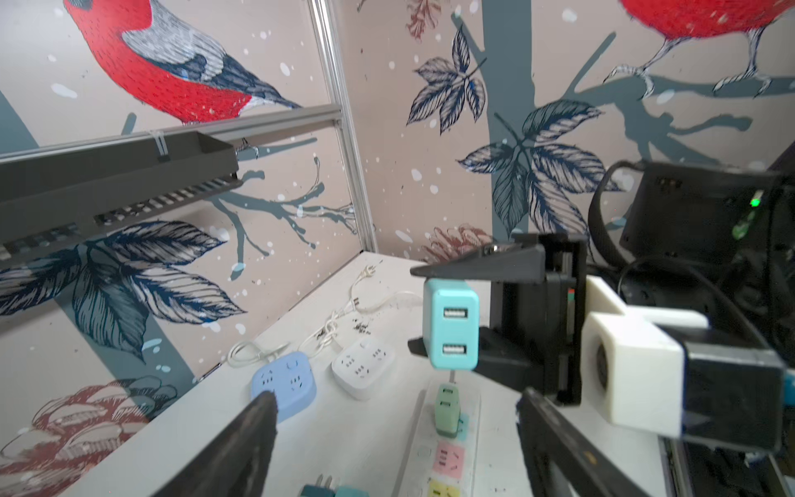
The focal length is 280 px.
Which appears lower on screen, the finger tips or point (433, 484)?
Point (433, 484) is lower in the 2D image.
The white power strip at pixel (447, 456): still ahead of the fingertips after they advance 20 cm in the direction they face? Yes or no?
No
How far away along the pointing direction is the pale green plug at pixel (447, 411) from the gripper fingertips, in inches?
Still 6.3 in.
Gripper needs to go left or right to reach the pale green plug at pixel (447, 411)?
It's right for the pale green plug at pixel (447, 411).
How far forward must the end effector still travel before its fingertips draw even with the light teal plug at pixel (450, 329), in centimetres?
Approx. 5.0 cm.
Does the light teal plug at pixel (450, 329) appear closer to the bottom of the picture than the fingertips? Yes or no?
No.
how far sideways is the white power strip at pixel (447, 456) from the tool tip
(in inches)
Close to 2.6 in right.
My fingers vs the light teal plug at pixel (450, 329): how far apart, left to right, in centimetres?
From here, 3.0 cm right.
